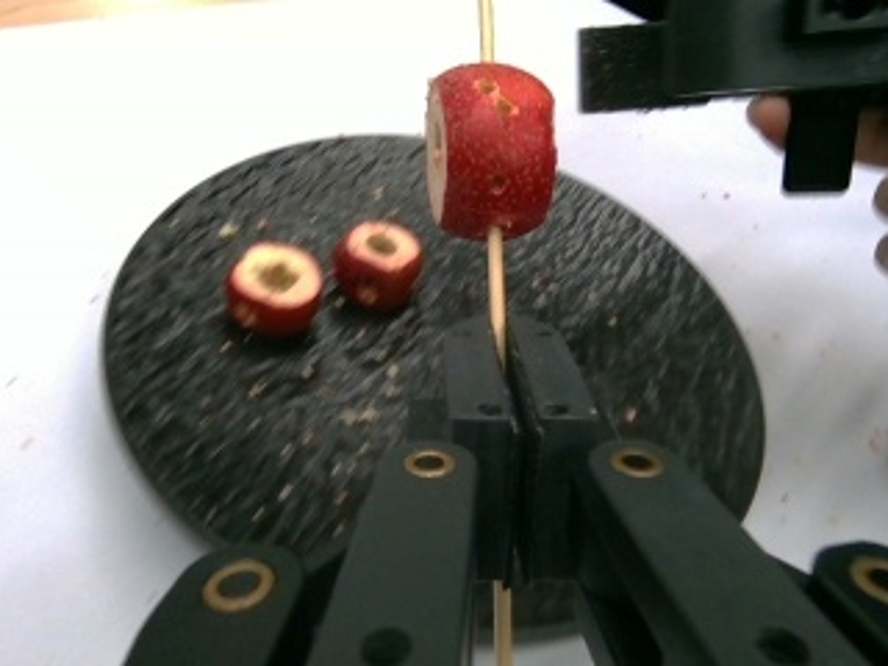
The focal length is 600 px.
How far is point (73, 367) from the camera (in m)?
0.185
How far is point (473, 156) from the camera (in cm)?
9.4
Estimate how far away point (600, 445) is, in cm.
7.3
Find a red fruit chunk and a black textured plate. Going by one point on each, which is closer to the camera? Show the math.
Red fruit chunk: at (489, 104), depth ≈ 9.4 cm
Black textured plate: at (256, 423), depth ≈ 16.7 cm
Depths: 9.4 < 16.7
Answer: red fruit chunk
